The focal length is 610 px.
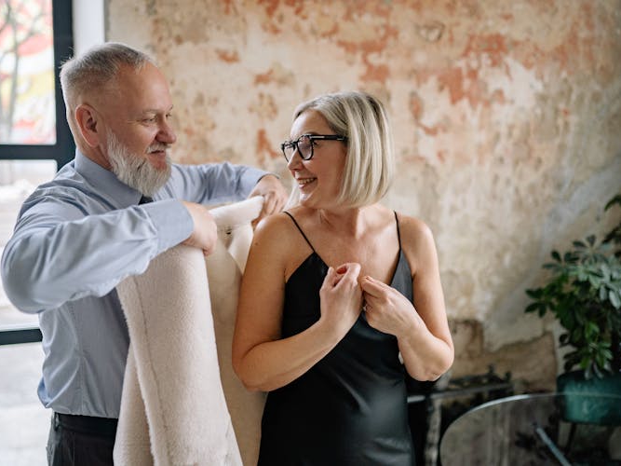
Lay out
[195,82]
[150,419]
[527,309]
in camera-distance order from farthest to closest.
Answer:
[527,309] > [195,82] > [150,419]

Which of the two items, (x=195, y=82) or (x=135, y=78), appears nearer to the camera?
(x=135, y=78)

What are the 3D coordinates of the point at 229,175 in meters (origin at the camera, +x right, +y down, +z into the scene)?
(-0.28, -0.20, 2.11)

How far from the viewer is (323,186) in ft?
4.98

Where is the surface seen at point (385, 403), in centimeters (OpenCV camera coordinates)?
(19, 44, 158)

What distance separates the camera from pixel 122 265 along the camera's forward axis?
1.09m

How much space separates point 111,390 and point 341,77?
1.80 metres

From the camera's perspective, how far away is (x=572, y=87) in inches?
128

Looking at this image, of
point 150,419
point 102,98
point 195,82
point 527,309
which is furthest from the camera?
point 527,309

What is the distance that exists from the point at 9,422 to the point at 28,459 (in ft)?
0.62

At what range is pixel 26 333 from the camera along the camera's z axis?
8.49 ft

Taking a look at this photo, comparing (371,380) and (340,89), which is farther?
(340,89)

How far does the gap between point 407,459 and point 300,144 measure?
873 mm

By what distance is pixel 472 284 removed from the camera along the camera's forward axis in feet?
10.6

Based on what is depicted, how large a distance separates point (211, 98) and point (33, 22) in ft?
2.56

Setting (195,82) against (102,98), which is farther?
(195,82)

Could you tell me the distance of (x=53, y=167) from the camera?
8.48 ft

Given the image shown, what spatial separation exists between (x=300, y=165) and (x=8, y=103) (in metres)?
1.58

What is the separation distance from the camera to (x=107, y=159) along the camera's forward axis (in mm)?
1452

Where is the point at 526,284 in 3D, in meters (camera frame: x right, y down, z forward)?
(1.18, 0.28, 3.34)

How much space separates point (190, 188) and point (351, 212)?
67 cm

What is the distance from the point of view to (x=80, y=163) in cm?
146

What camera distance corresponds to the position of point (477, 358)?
3303 millimetres
